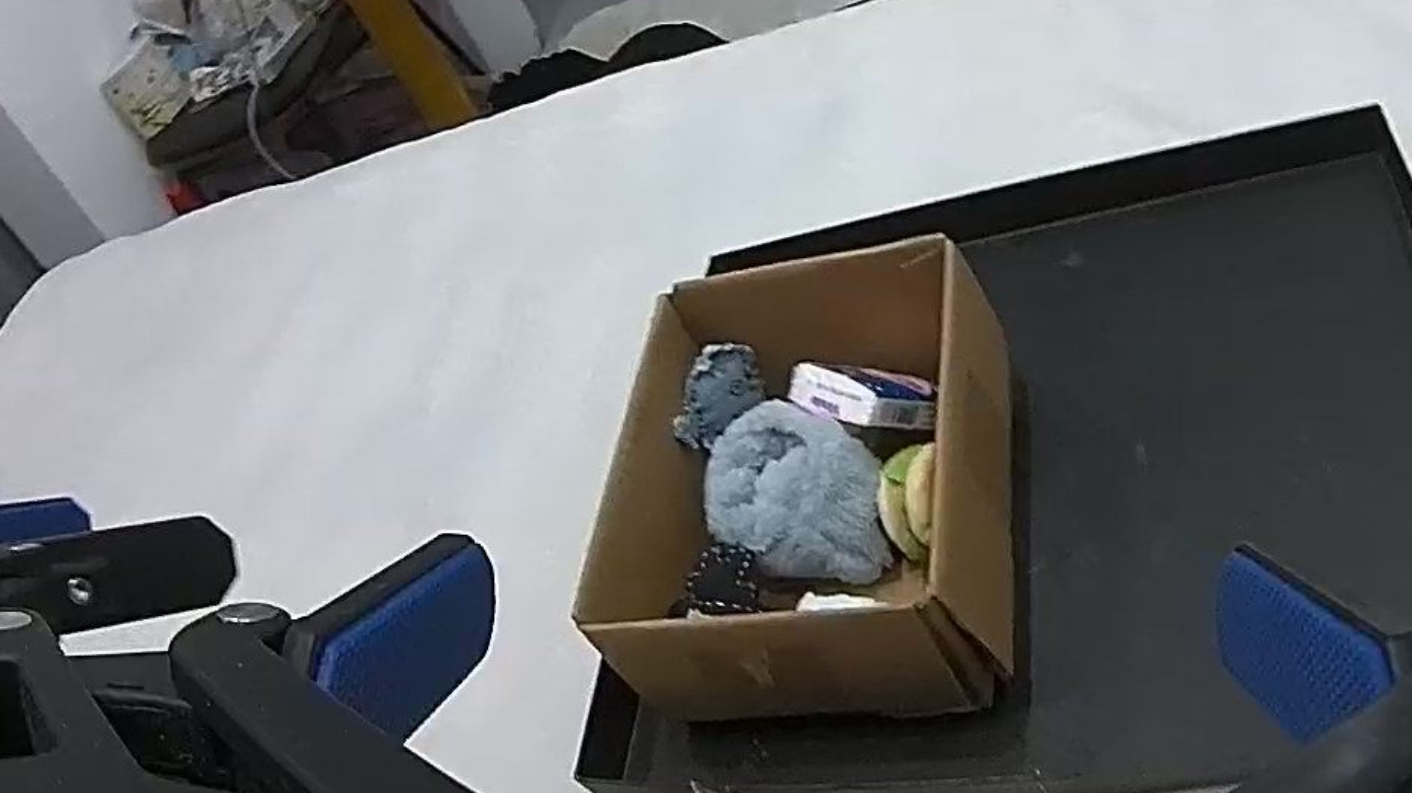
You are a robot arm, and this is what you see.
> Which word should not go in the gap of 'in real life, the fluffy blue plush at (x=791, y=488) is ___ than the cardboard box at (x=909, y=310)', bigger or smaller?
bigger
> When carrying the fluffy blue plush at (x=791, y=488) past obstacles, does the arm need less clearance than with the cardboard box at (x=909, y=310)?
yes
